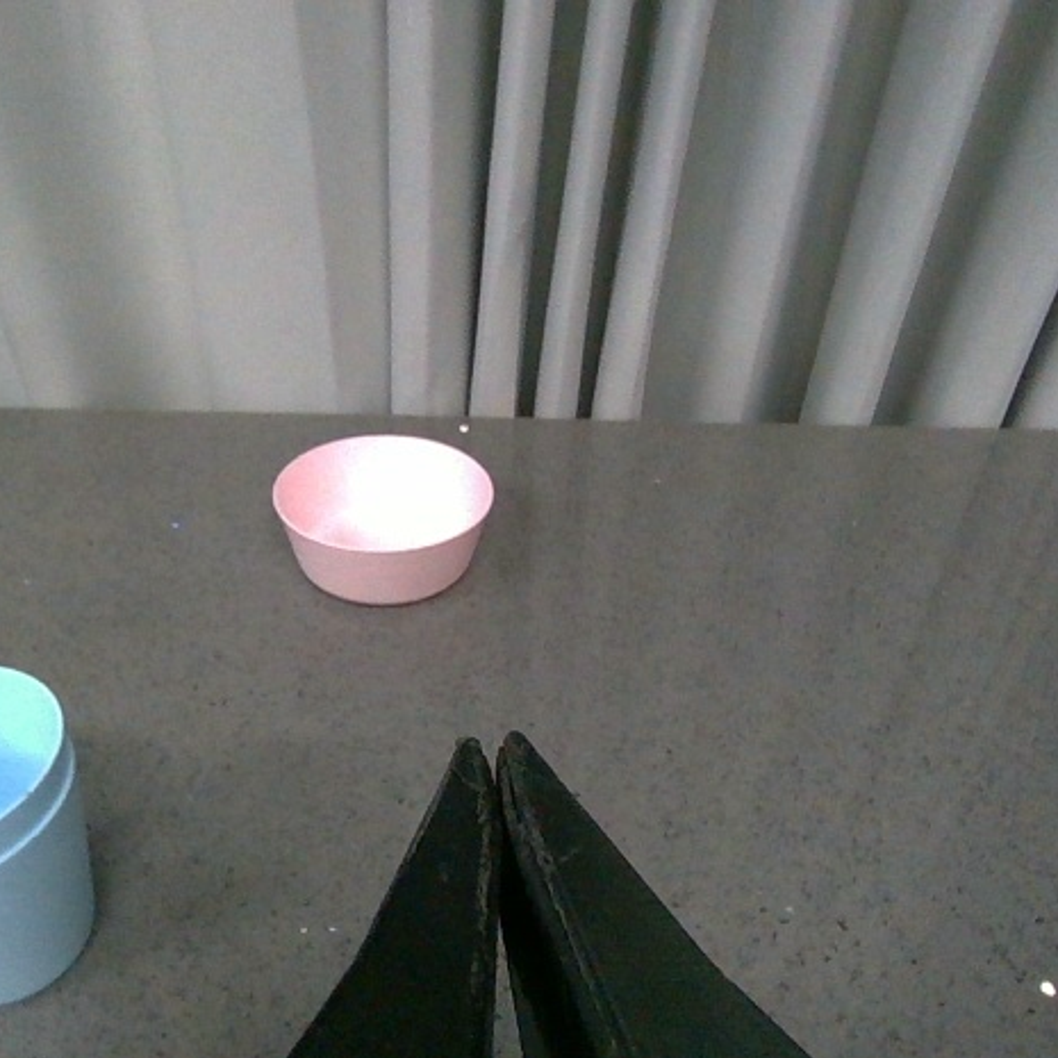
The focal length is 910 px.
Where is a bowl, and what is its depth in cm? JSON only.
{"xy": [383, 513], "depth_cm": 55.2}
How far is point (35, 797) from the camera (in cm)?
26.6
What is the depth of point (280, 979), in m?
0.312
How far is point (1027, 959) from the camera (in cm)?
32.0
